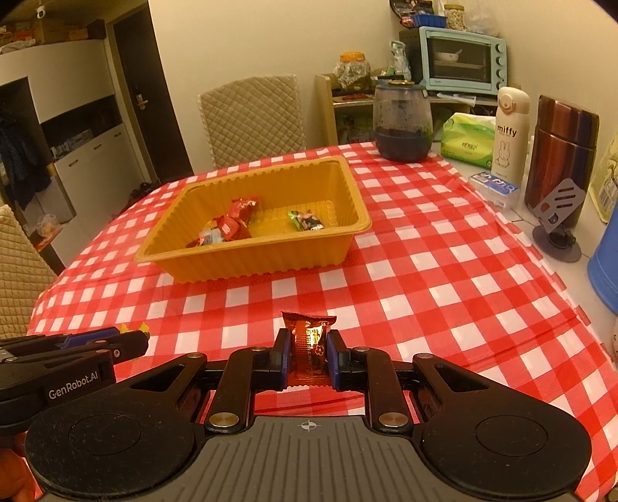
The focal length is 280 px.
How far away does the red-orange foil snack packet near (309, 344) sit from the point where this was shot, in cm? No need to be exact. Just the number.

13

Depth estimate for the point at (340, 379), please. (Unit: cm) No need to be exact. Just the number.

9

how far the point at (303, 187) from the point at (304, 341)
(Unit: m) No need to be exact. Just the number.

0.35

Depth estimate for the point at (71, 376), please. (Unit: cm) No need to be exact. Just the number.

9

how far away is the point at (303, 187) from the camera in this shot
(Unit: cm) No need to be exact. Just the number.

44

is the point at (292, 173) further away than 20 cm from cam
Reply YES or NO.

YES

